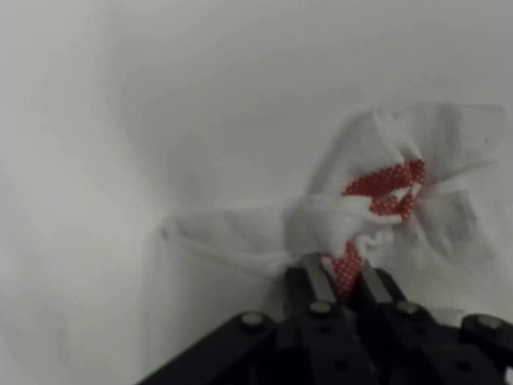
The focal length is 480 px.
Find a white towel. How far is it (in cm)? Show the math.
Location: (399, 210)
Edges: (156, 249), (502, 212)
Apparent size = sqrt((502 - 156)^2 + (249 - 212)^2) = 348 px
Real size: about 13.0 cm
Depth = focal length * real size / apparent size = 480 * 13.0 / 348 = 17.9 cm
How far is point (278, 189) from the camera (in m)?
0.18
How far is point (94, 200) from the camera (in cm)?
18.1
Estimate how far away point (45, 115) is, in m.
0.17
